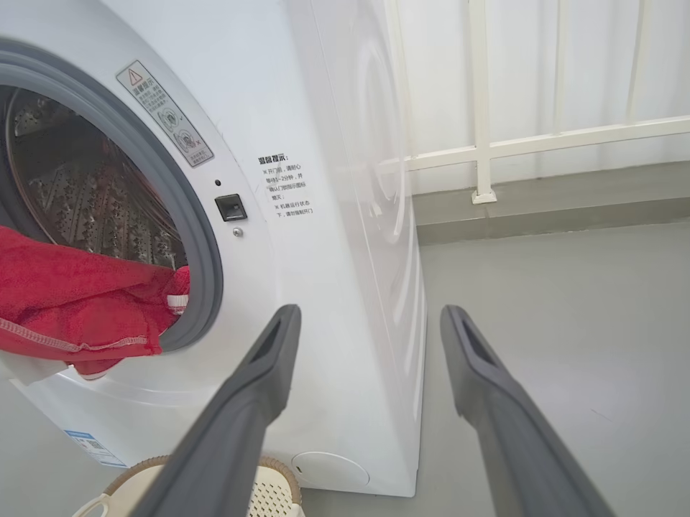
measured depth of the white railing located at <582, 136>: 84.3 cm.
camera depth of the basket located at <266, 495>: 46.1 cm.
the grey gasket located at <201, 237> depth value: 31.1 cm.
more remote of the spot at <433, 217> and the spot at <121, 327>: The spot at <433, 217>.
